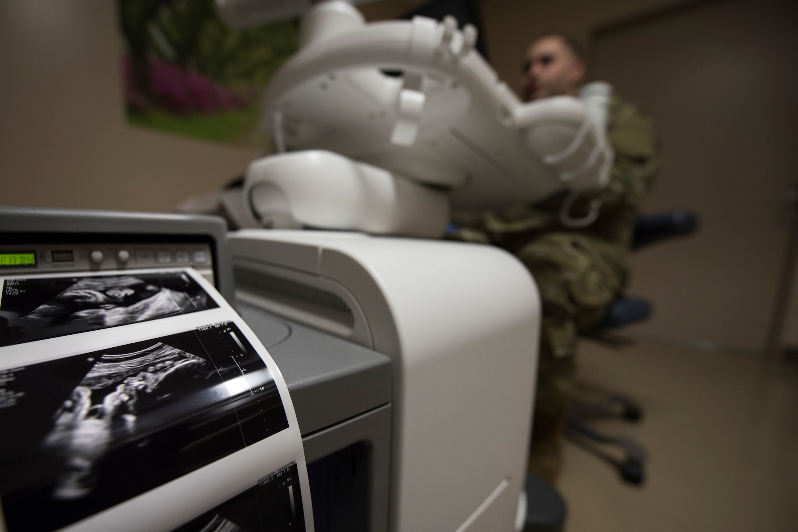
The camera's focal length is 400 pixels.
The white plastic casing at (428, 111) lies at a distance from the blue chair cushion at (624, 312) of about 77.3 centimeters.
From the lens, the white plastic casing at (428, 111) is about 60.4 centimeters away.
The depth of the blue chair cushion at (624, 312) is 101.3 centimeters.
